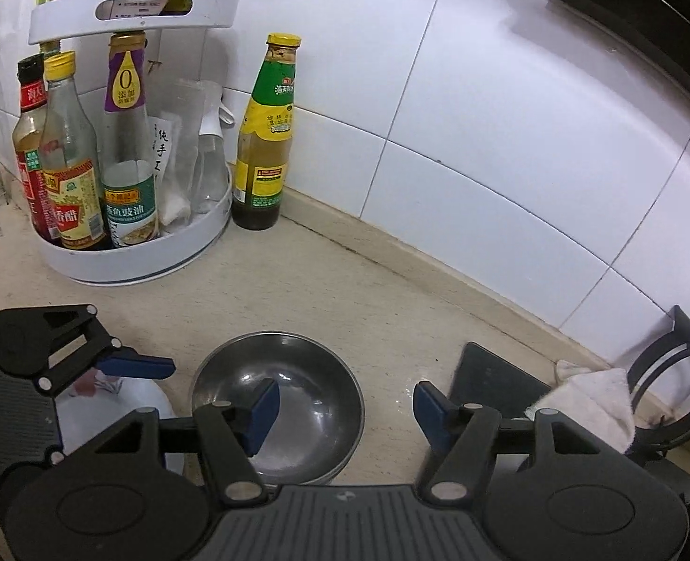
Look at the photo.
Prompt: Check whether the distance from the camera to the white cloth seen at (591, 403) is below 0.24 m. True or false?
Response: False.

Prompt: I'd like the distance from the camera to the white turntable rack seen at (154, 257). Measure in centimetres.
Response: 35.0 cm or so.

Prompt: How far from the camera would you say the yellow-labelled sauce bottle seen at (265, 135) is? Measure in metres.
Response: 0.391 m.

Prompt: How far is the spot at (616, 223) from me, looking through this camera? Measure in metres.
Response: Roughly 0.330 m from the viewpoint.

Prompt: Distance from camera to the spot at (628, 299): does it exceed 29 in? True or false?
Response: False.

